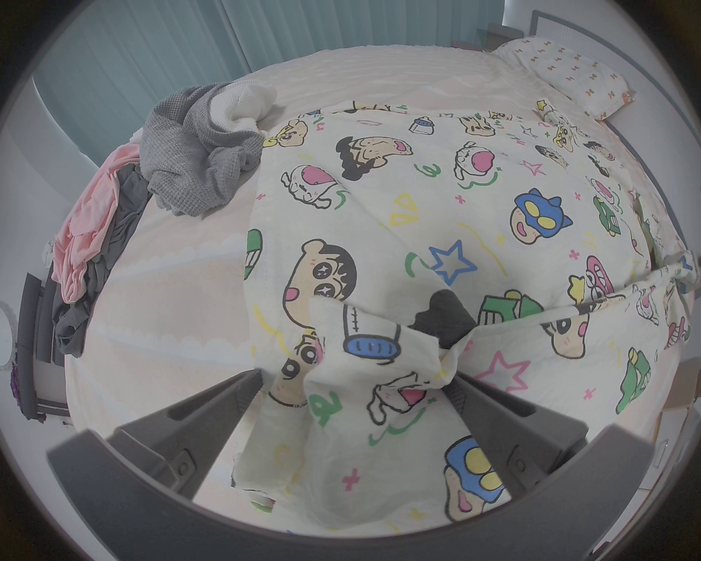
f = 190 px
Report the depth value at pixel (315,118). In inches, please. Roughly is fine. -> About 6 inches
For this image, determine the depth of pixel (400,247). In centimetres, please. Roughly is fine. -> About 9 centimetres
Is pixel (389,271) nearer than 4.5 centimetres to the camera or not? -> No
